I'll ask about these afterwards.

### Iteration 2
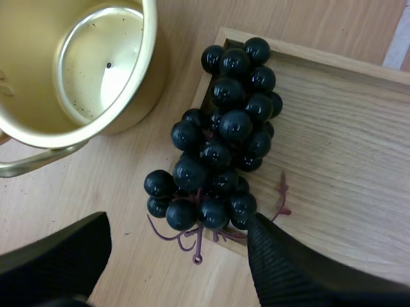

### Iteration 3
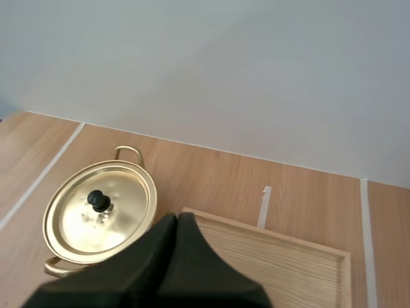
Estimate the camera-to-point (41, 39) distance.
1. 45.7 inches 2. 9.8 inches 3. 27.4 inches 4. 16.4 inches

4. 16.4 inches

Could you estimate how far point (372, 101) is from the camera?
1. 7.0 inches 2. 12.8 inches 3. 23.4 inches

2. 12.8 inches

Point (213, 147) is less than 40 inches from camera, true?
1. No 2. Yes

2. Yes

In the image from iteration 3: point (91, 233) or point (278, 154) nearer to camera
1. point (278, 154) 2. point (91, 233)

2. point (91, 233)

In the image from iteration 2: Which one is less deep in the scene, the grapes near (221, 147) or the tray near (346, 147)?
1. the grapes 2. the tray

1. the grapes

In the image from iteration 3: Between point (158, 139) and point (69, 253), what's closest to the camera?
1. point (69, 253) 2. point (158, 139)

1. point (69, 253)

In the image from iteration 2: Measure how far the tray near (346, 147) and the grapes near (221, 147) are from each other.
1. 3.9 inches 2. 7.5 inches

1. 3.9 inches

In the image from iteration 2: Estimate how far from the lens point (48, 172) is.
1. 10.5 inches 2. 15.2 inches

1. 10.5 inches

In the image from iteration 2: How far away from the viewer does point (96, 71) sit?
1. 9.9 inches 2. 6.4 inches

1. 9.9 inches

